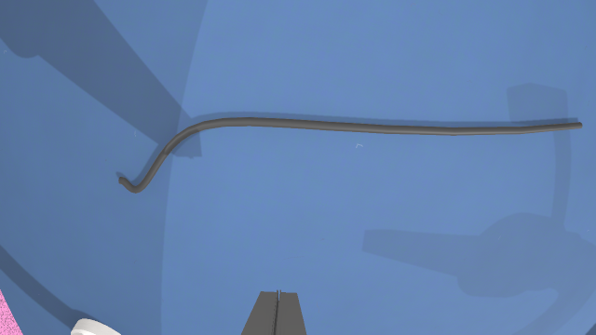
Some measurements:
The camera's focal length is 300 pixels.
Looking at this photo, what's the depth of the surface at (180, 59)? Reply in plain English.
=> Estimated at 15.3 centimetres.
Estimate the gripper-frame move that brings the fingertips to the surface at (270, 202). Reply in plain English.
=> I'd say 1.0 centimetres to the left, 1.6 centimetres up and 6.8 centimetres forward.
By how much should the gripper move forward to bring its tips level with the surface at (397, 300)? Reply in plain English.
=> 6.9 centimetres in the pointing direction.
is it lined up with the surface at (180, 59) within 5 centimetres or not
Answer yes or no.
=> no
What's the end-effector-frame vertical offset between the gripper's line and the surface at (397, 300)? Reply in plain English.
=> Just 7.9 centimetres down.
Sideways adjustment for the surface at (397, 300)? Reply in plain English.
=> From here, 8.9 centimetres to the right.
